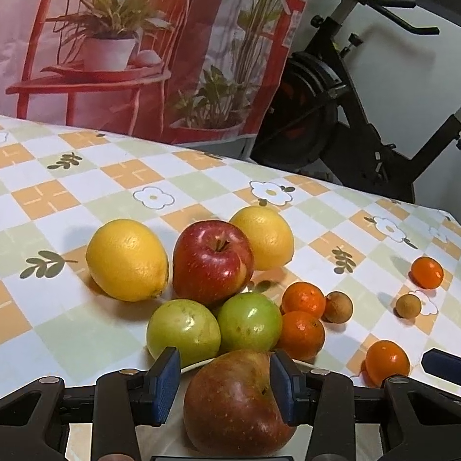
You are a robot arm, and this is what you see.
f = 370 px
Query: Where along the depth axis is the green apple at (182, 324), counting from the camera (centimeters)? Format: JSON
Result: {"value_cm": 21.8}
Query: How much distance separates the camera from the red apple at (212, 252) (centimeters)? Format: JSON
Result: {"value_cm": 25.1}
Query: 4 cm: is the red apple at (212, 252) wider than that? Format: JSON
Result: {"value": true}
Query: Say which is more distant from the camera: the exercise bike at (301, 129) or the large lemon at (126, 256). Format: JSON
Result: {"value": "exercise bike"}
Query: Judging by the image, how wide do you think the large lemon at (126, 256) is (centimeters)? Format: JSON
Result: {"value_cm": 5.6}
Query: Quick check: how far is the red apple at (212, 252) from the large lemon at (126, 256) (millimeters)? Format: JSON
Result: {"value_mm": 59}
